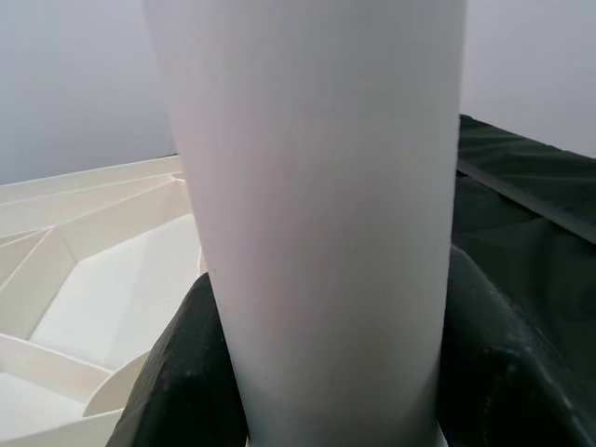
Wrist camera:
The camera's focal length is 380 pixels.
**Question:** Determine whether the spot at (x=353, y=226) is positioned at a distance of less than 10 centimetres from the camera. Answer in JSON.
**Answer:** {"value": true}

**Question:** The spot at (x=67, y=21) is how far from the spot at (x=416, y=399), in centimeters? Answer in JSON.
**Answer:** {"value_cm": 49.6}

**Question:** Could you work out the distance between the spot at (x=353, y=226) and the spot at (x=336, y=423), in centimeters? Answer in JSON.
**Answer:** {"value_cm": 3.2}

